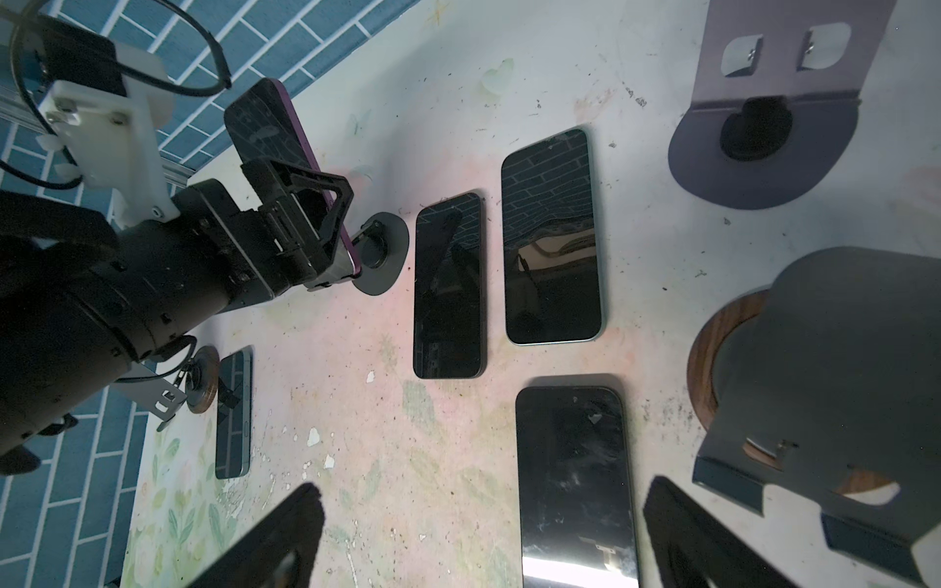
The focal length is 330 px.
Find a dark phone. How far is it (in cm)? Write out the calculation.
Position in the image: (449, 354)
Edges: (449, 199), (449, 378)
Span in the image = 378 - 199 = 179 px
Physical span ≈ 14.9 cm
Distance = focal length * physical span / span in the image = 330 * 14.9 / 179 = 27.5 cm
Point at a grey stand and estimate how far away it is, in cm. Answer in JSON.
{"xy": [753, 152], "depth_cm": 19.3}
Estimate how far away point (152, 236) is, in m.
0.154
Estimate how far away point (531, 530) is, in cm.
21.6
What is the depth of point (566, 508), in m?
0.207
